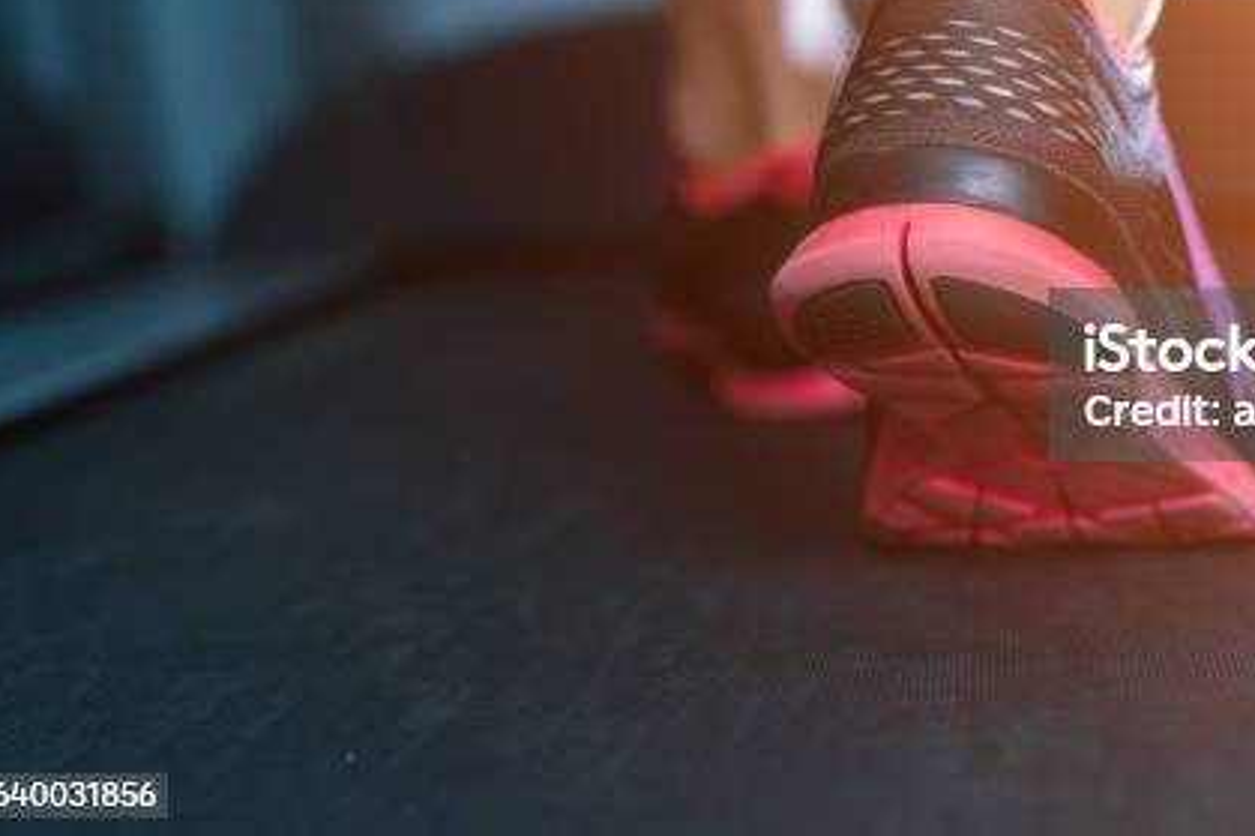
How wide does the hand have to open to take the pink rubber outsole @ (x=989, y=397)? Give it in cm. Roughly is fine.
~8cm.

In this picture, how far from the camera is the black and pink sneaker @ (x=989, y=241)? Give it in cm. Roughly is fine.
~52cm.

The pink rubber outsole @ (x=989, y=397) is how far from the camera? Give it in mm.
~555mm.

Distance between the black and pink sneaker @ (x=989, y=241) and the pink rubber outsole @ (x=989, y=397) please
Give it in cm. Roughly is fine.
~5cm.

